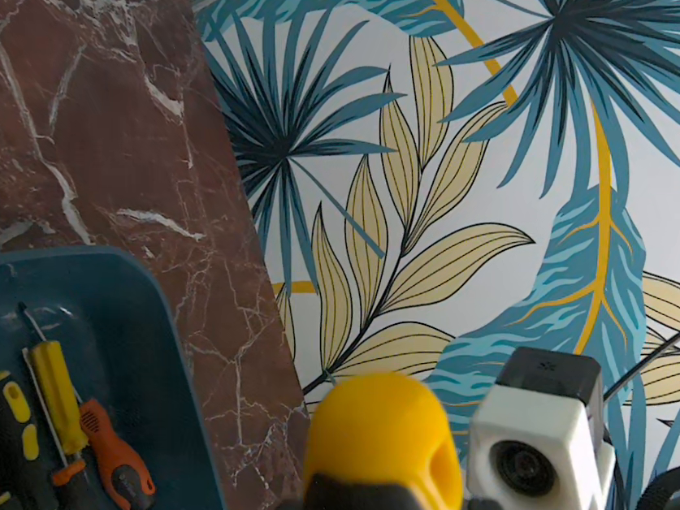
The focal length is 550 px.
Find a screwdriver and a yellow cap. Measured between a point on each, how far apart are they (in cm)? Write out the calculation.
Screwdriver: at (119, 465), depth ≈ 36.8 cm
Yellow cap: at (379, 438), depth ≈ 7.3 cm
Difference across the image ≈ 22.2 cm
Depth difference = 36.8 − 7.3 = 29.5 cm
Distance = √(difference across the image² + depth difference²) = √(22.2² + 29.5²) = 36.9 cm
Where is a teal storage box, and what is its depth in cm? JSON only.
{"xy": [92, 296], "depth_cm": 38.8}
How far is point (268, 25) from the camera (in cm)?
80.6
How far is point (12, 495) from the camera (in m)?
0.301
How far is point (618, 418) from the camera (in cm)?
66.7
